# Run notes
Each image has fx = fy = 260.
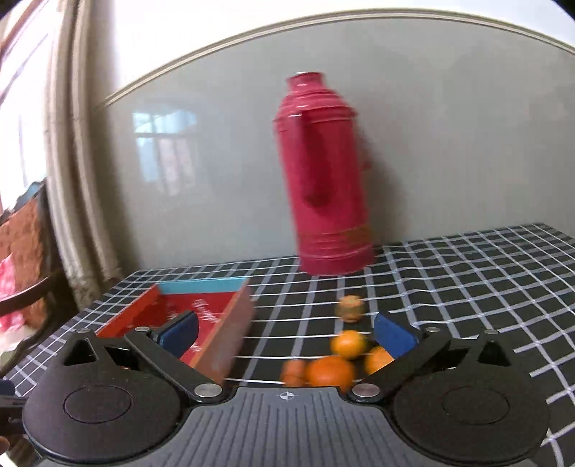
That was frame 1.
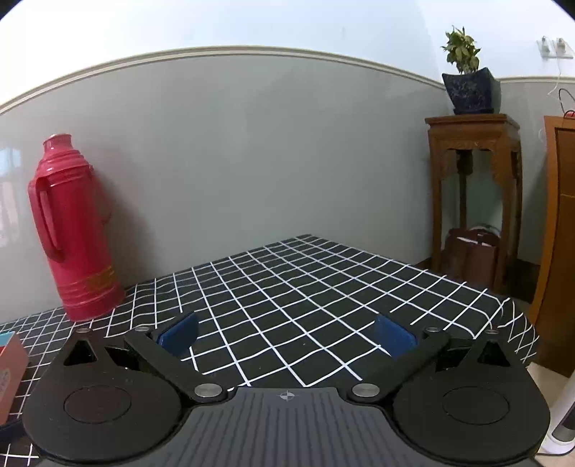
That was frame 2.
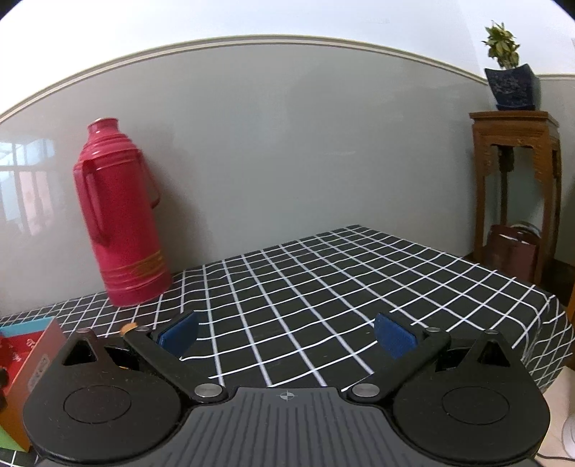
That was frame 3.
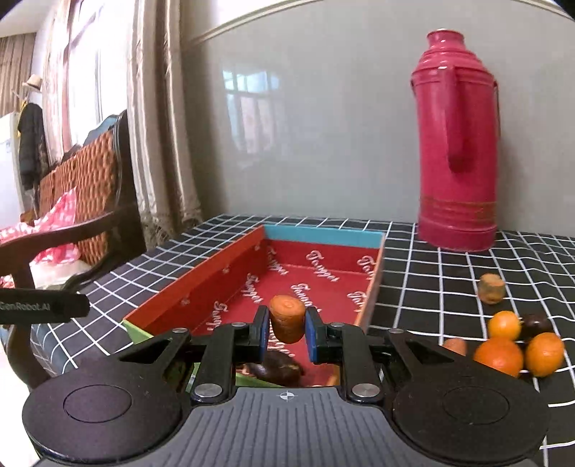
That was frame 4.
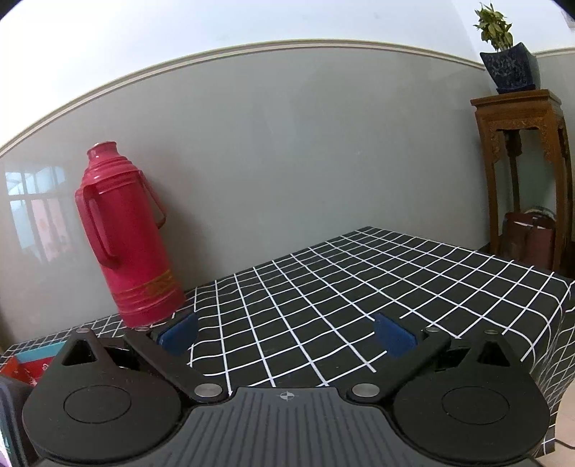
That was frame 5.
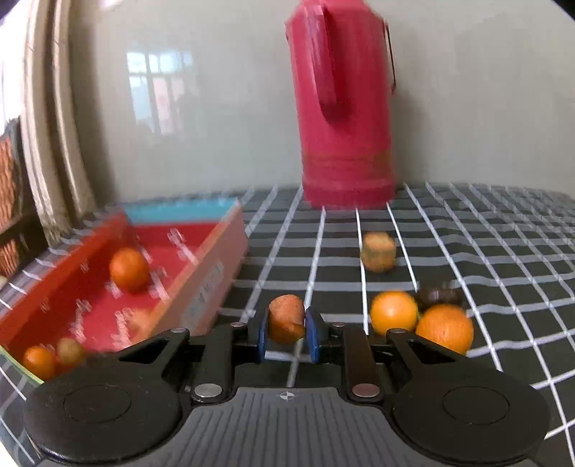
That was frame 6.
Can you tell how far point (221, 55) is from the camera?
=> 0.405 metres
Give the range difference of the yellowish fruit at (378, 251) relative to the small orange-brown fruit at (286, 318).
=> 0.104 metres
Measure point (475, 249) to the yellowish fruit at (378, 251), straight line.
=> 0.125 metres
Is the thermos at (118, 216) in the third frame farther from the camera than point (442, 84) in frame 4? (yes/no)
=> yes
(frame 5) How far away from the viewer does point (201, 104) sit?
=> 0.536 metres
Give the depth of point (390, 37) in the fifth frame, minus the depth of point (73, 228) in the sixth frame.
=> 0.117 metres
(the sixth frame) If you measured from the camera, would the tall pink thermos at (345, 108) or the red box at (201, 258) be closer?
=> the red box
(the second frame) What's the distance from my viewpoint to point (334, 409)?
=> 0.051 metres
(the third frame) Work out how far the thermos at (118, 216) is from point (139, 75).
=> 0.359 metres
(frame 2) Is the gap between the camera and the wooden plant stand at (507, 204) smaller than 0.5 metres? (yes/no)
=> no
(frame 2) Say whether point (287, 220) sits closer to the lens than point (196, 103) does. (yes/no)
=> no
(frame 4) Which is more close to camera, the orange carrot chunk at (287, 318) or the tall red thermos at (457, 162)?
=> the orange carrot chunk
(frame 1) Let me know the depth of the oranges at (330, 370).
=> 0.207 metres
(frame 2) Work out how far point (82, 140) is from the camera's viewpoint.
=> 0.442 metres
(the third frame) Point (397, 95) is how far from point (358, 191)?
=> 0.349 metres
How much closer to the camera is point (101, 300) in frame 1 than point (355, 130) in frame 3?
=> 0.149 metres
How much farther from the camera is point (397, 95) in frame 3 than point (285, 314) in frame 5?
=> 0.303 metres
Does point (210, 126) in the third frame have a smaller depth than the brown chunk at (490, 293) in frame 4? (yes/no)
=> no
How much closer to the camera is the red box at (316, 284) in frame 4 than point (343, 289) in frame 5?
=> 0.090 metres
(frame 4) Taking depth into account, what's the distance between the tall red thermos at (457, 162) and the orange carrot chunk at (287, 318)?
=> 0.334 metres
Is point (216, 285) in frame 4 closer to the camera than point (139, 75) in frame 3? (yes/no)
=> yes
